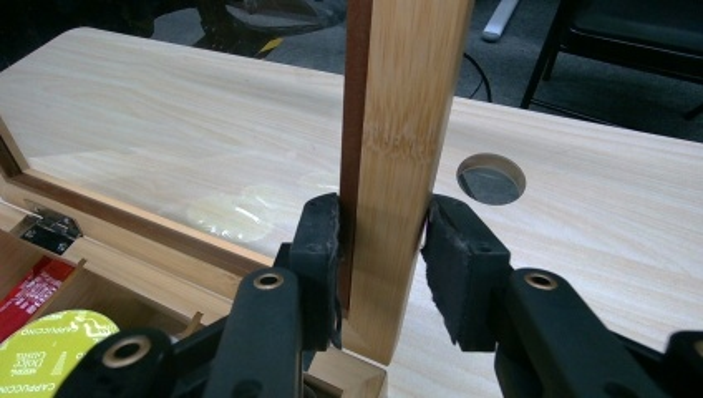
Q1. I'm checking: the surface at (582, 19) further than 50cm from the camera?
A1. yes

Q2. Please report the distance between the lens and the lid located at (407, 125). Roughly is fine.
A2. Close to 7cm.

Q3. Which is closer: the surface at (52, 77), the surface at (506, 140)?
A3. The surface at (506, 140) is the nearer one.

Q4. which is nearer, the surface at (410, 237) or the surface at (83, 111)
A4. The surface at (410, 237) sits closer.

